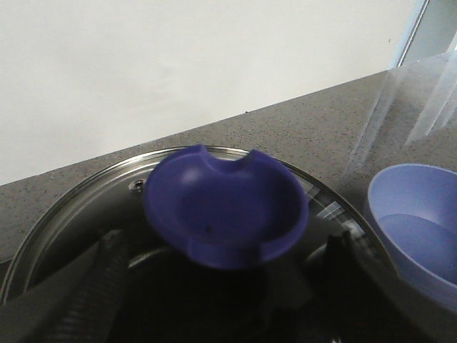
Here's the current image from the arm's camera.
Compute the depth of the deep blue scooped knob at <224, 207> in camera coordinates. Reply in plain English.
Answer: 136 mm, roughly.
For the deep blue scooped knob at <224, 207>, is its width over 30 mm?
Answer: Yes
